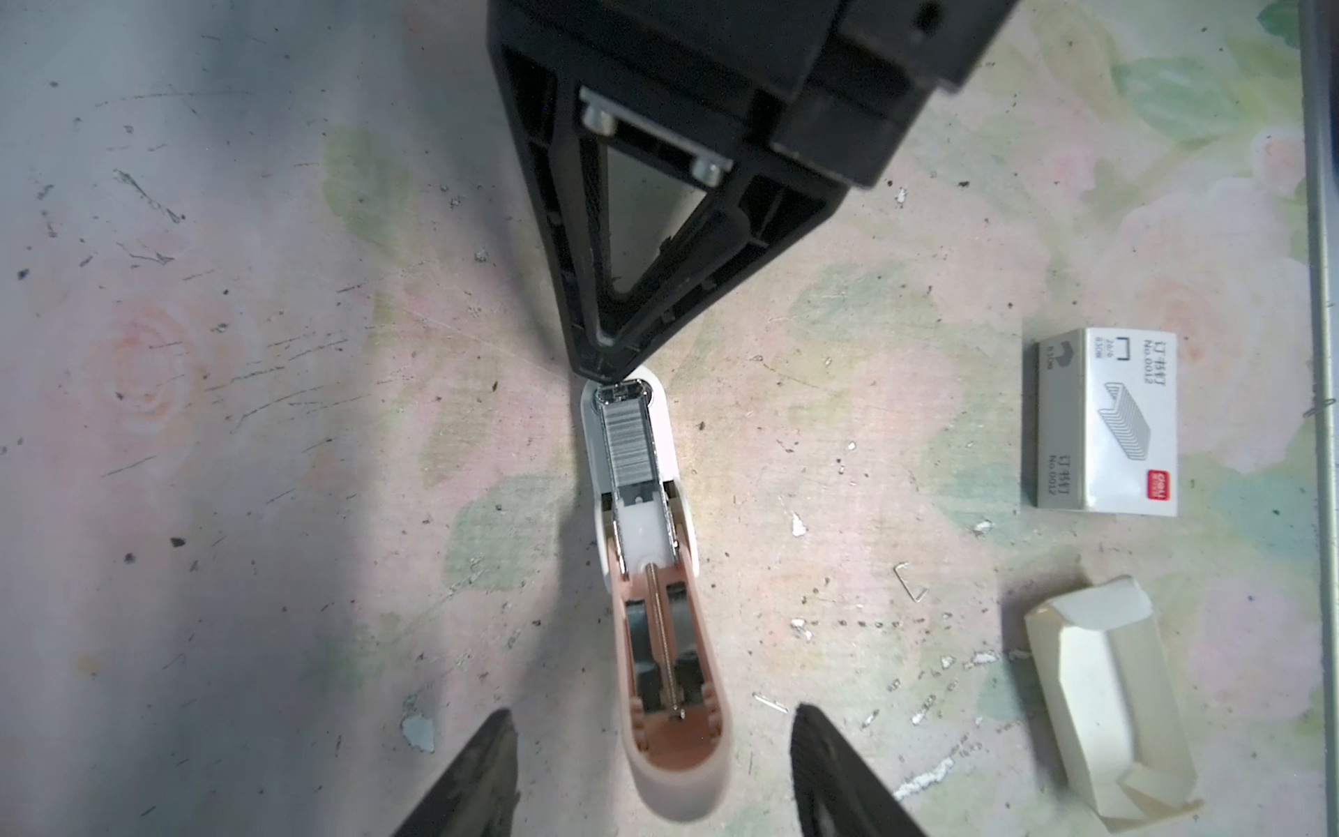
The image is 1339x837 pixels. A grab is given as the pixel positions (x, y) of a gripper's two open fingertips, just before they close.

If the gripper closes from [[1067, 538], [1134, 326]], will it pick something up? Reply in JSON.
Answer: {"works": true}

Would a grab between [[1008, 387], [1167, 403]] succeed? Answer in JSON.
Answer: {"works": true}

